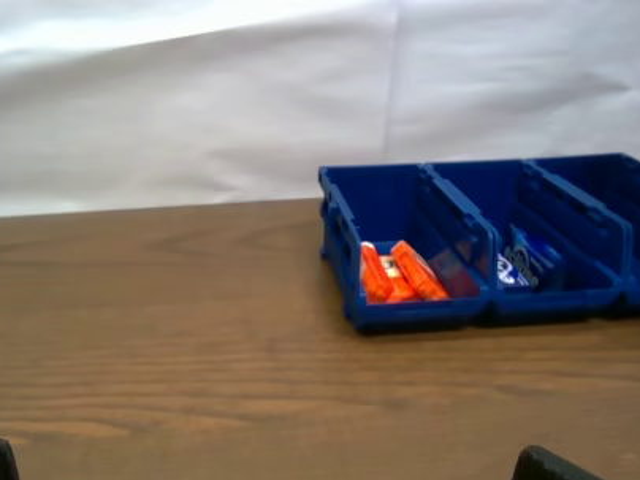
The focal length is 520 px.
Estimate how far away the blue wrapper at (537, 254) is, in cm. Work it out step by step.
Physical size ≈ 3.3 cm
Edges: (519, 273), (549, 244)
Size in the image = √((549 − 519)² + (273 − 244)²) = 42 px
Distance from the camera = focal length × physical size / size in the image = 520 × 3.3 / 42 = 40.9 cm
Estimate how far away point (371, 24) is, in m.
0.520
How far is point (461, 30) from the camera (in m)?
0.531
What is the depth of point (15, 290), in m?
0.462
